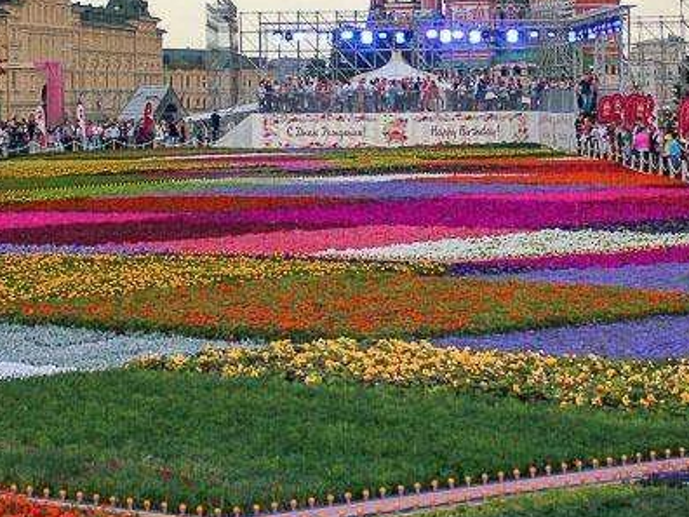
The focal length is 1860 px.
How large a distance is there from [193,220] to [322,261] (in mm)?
7200

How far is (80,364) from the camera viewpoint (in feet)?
55.1

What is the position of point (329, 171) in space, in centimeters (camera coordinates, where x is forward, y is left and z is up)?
(4739, 38, 221)

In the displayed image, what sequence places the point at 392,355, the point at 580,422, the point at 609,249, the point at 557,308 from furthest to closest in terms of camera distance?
the point at 609,249, the point at 557,308, the point at 392,355, the point at 580,422

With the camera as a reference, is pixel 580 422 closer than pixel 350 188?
Yes

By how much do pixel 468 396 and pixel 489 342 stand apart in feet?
10.1

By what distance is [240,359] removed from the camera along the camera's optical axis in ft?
54.5

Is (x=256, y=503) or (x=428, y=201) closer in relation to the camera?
(x=256, y=503)

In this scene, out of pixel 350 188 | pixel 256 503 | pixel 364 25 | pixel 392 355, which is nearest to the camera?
pixel 256 503

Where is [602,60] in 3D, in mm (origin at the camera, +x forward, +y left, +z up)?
(73141, -10184, 7814)

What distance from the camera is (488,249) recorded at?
2624cm

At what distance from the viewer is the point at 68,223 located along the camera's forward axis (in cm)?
3095

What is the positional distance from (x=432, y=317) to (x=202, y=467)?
7061 millimetres

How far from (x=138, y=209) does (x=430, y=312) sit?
51.2ft

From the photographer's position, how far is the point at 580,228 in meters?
29.0

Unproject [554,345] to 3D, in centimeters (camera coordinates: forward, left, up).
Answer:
(1761, -198, -82)

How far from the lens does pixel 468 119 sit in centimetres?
6650

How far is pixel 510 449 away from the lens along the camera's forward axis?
12668mm

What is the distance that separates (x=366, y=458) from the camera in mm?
12465

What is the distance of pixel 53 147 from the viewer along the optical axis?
75.1m

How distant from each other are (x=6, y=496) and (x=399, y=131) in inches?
2164

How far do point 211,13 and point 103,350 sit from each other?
192 feet
